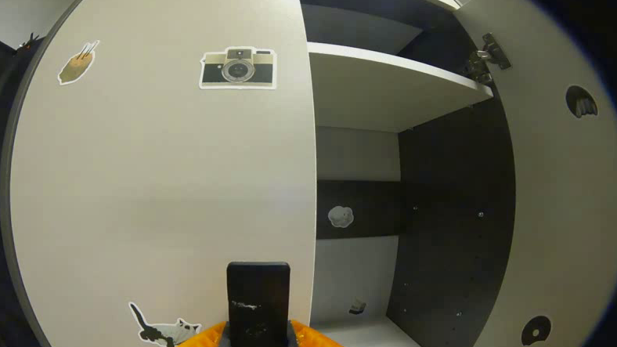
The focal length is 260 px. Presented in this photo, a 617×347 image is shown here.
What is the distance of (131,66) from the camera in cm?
13.7

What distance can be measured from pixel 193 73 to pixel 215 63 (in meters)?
0.02

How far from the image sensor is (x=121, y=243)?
12.1 cm

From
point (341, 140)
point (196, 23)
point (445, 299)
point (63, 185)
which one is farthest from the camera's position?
point (341, 140)

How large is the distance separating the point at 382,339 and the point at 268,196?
462 mm

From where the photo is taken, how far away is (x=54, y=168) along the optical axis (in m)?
0.11

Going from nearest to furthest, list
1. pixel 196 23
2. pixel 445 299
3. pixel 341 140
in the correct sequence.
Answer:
pixel 196 23, pixel 445 299, pixel 341 140

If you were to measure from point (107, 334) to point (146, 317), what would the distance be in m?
0.05

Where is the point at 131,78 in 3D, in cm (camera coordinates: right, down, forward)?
(-11.9, -8.4, 13.6)

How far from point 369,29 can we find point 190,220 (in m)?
0.43

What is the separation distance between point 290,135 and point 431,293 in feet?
1.31

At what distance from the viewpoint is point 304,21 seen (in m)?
0.34

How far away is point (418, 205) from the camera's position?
1.421 ft

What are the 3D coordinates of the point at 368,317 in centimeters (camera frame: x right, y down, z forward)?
(15.7, 35.8, 47.3)

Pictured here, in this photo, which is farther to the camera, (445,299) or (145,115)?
(445,299)

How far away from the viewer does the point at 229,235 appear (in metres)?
0.14

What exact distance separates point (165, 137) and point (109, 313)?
154 mm

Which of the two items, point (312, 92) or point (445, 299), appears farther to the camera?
point (445, 299)

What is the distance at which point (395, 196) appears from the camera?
0.49 m

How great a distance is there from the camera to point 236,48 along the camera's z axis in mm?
153

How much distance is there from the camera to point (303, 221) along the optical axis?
0.480ft

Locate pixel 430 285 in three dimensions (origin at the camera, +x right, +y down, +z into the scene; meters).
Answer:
(0.227, 0.207, 0.365)

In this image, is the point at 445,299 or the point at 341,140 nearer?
the point at 445,299
